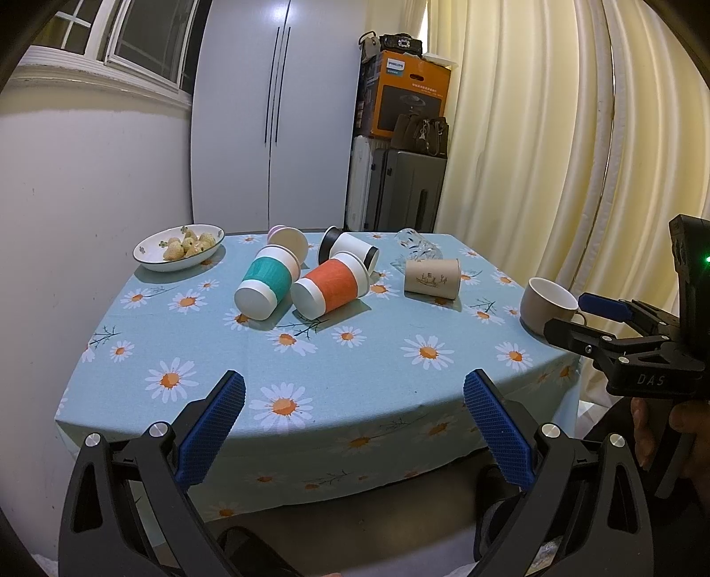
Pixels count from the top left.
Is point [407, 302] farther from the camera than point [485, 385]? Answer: yes
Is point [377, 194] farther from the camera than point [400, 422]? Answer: yes
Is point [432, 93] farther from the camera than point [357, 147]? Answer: no
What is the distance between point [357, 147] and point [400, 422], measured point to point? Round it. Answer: 165 centimeters
